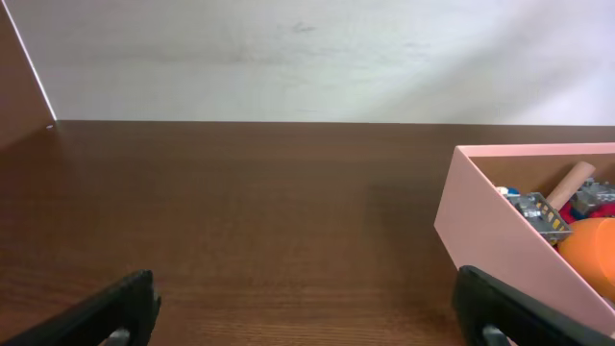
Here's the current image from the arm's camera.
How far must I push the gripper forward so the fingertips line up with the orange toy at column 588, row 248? About 0.104 m.
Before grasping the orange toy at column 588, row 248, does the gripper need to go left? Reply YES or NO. NO.
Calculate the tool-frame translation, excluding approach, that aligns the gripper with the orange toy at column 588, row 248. Right by 0.200 m / down by 0.072 m.
